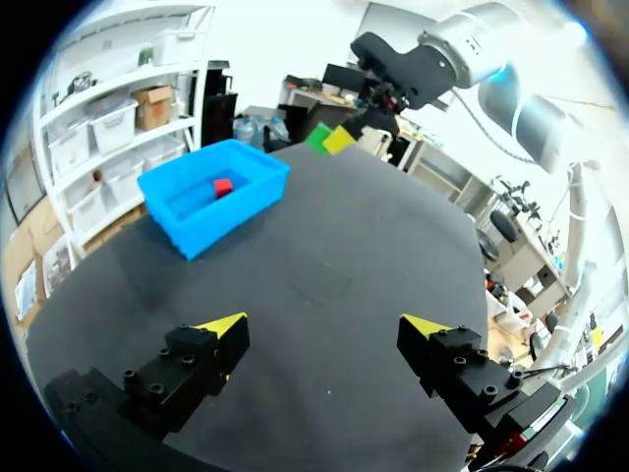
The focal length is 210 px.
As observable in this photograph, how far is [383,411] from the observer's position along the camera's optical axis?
0.589 feet

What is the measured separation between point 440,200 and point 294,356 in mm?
739

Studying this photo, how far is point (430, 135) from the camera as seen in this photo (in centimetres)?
214.2

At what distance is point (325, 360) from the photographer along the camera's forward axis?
215 millimetres

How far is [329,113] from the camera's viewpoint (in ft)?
3.181

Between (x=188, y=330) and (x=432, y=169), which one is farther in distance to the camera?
(x=432, y=169)

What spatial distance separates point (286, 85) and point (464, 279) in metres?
2.704

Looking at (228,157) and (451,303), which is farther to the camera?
(228,157)

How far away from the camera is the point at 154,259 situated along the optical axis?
0.223 m

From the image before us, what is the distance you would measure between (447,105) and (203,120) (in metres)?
2.794

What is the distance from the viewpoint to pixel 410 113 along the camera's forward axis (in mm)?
2248

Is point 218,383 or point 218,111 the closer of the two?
point 218,383

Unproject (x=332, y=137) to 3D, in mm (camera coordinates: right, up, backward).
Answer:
(10, 111, -203)

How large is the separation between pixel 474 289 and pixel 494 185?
253.9 cm

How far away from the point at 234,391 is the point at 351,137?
294 millimetres

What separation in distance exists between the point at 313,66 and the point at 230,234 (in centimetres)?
298.4

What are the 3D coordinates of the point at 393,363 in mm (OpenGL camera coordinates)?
(94, -164, -231)

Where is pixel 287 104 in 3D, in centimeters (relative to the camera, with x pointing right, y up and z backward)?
(-47.3, 178.9, -228.2)

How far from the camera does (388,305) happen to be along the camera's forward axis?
11.71 inches

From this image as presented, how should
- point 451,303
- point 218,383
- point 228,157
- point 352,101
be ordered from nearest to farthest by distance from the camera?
point 218,383 → point 451,303 → point 228,157 → point 352,101

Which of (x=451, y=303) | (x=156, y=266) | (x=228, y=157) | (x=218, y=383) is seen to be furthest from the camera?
(x=228, y=157)

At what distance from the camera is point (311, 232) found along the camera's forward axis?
35.7cm

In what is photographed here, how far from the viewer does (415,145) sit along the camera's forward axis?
2.139 meters
